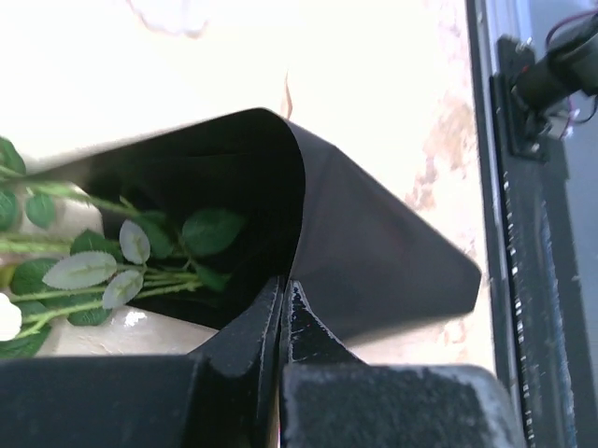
Input: In three-dimensional space, how far apart are the surface at (548,20) and the surface at (526,143)? Use cm. No need to be exact. Don't use digits.
Output: Twenty-eight centimetres.
Input: In three-dimensional space, how far apart are the surface at (502,246) and the surface at (333,428)? Use cm. No need to be exact. Don't use digits.
Output: Forty-nine centimetres.
Input: In three-dimensional space, how far apart are the surface at (434,136) and the surface at (235,103)? Use cm. No need to be exact. Don't use digits.
Output: Twenty-five centimetres.
Input: How far does the camera sit from the surface at (434,136)? Use cm. No need to be exact. Don't use digits.
Output: Forty-six centimetres.
